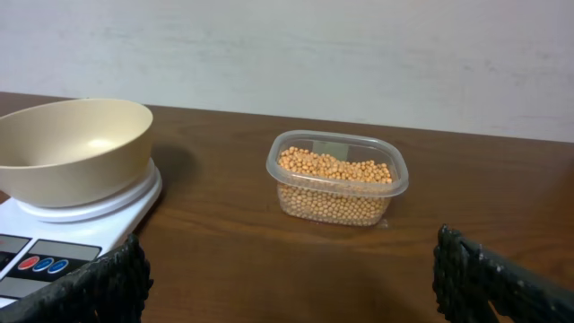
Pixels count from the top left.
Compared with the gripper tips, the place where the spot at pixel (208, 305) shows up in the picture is lower.
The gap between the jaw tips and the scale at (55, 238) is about 11.5 inches.
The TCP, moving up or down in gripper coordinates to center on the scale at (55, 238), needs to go 4.5 inches down.
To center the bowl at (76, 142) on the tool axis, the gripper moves 10.6 inches to the left and 2.5 inches down.
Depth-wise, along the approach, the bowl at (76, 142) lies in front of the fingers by 10.8 inches.
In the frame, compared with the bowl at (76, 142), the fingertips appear lower.
